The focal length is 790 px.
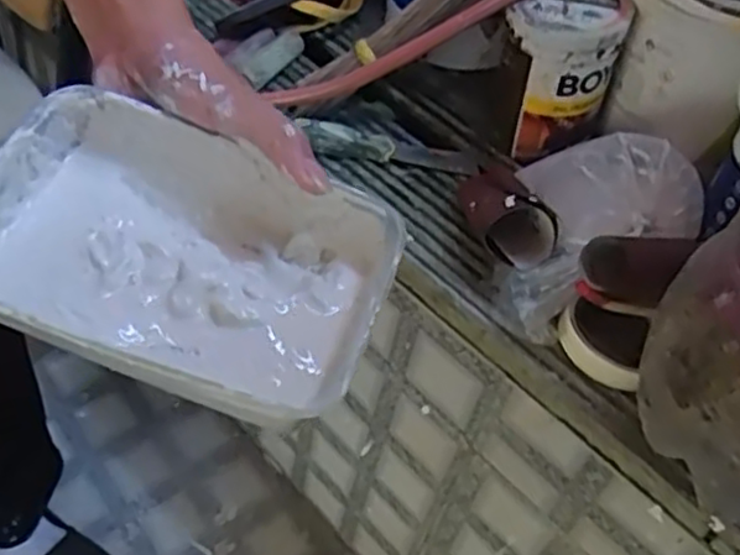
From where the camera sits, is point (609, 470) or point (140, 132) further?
point (609, 470)

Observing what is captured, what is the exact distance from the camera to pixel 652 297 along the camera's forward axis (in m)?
0.604

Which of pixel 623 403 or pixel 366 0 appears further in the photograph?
pixel 366 0

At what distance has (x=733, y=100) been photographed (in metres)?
0.654

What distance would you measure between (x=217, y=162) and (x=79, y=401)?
0.891 m

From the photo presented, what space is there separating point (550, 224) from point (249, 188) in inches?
13.93

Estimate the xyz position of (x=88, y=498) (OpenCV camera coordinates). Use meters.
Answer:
(-0.377, 0.297, 1.026)

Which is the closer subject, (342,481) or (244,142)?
(244,142)

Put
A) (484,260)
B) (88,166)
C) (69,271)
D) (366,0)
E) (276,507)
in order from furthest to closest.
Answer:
1. (276,507)
2. (366,0)
3. (484,260)
4. (88,166)
5. (69,271)

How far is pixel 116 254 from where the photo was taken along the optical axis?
330 mm

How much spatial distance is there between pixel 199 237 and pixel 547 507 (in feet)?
1.474

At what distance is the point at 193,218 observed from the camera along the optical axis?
36.4 centimetres

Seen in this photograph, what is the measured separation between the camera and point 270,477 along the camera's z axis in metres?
1.099

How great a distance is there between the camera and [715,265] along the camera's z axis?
494mm

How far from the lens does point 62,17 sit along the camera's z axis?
799mm

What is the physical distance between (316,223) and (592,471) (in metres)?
0.362

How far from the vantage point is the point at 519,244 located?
2.189ft

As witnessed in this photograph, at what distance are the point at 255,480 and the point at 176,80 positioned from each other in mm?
848

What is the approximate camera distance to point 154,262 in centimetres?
33.3

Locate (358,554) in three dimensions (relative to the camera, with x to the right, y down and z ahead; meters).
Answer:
(-0.016, 0.366, 1.031)

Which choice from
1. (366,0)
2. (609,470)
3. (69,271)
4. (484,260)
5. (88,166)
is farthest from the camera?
(366,0)

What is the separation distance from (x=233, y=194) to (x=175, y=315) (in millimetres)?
67

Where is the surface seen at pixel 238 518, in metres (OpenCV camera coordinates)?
(-0.180, 0.330, 1.058)
